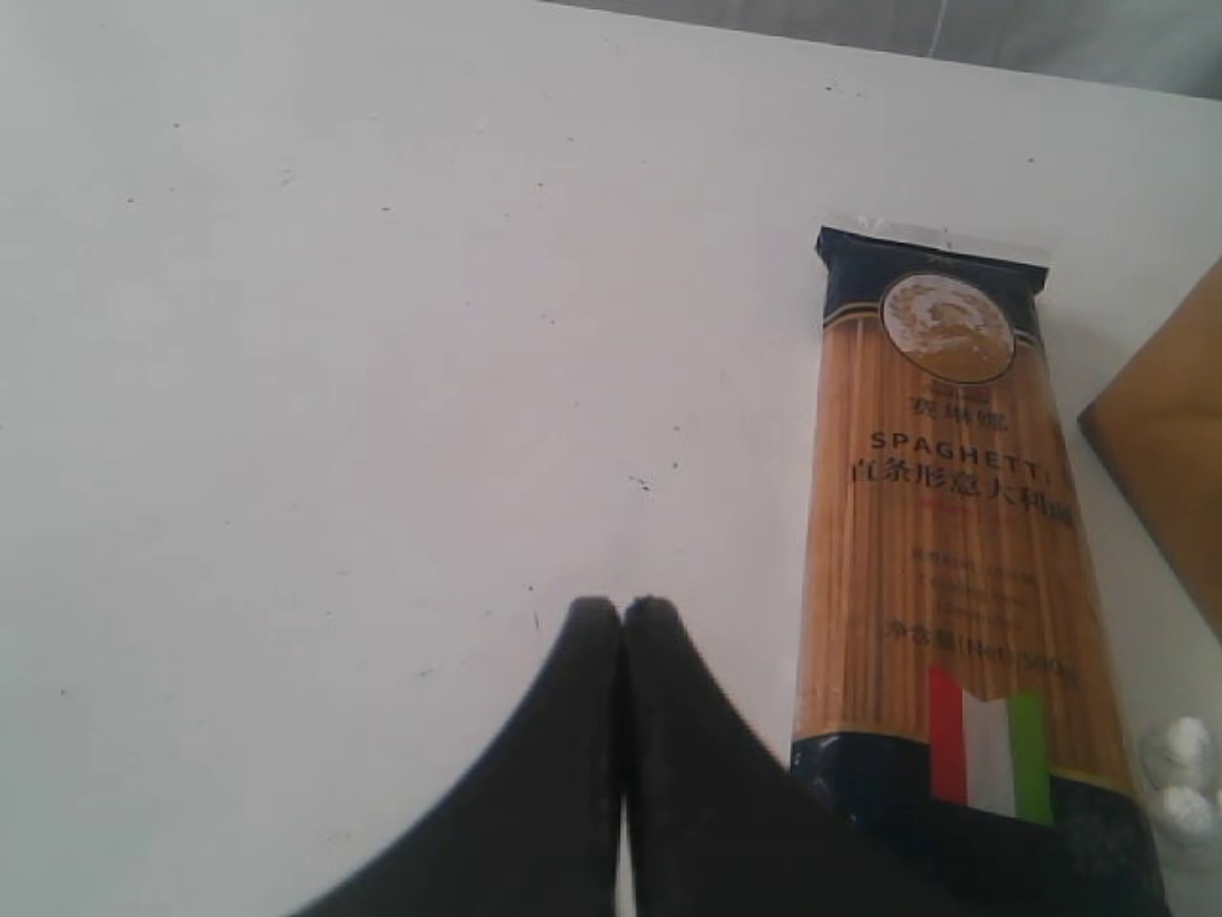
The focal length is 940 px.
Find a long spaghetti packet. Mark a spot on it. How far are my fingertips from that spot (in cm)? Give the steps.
Where the fingertips would meet: at (621, 666), depth ≈ 12.0 cm
Long spaghetti packet: at (957, 726), depth ≈ 24.2 cm
Forward = object depth - fingertip depth = 24.2 - 12.0 = 12.2 cm
Right of the fingertips ≈ 8.7 cm
Down from the fingertips ≈ 4.7 cm
Distance = √(forward² + right² + down²) = √(12.2² + 8.7² + 4.7²) = 15.7 cm
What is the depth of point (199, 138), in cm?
49.6
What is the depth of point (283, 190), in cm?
46.4
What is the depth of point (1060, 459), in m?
0.324
